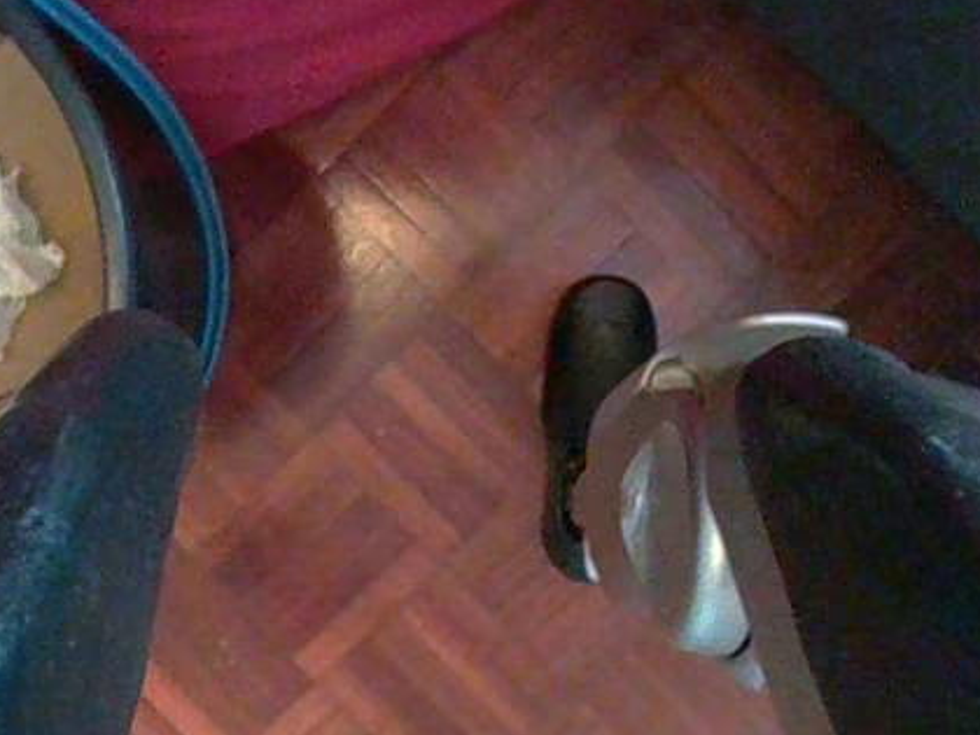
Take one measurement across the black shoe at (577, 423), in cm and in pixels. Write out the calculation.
True span ≈ 18.5 cm
Edge pixels: (544, 543), (619, 278)
Apparent span = √((619 − 544)² + (543 − 278)²) = 275 px
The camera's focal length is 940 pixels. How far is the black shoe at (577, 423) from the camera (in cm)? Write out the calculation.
Depth = focal length × true span ÷ apparent span = 940 × 18.5 ÷ 275 = 63.2 cm
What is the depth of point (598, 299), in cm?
61.0
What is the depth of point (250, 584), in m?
0.66
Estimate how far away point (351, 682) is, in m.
0.66
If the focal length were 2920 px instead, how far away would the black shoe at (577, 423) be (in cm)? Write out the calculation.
Depth = focal length × true span ÷ apparent span = 2920 × 18.5 ÷ 275 = 196.4 cm
